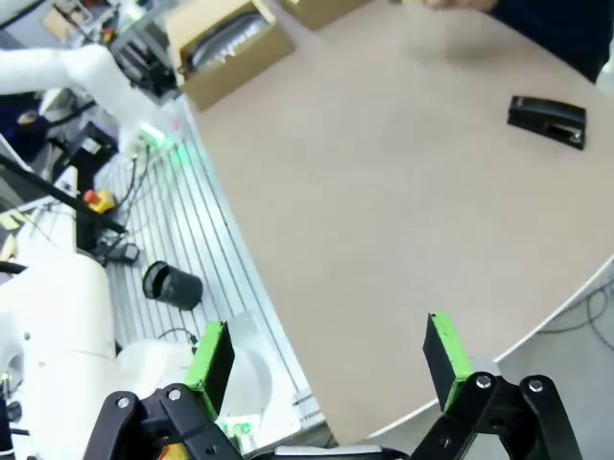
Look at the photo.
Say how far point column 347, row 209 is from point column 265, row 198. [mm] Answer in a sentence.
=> Measured in 3D, the distance from point column 347, row 209 to point column 265, row 198 is 141 mm.
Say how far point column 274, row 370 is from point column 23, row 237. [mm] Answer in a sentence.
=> Measured in 3D, the distance from point column 274, row 370 to point column 23, row 237 is 1141 mm.
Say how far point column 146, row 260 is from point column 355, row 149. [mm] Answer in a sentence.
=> Measured in 3D, the distance from point column 146, row 260 to point column 355, row 149 is 608 mm.
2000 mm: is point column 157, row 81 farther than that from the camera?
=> Yes
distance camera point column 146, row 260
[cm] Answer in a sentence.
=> From where the picture was taken, point column 146, row 260 is about 82.8 cm away.
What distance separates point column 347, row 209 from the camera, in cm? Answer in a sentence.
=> The depth of point column 347, row 209 is 47.7 cm.
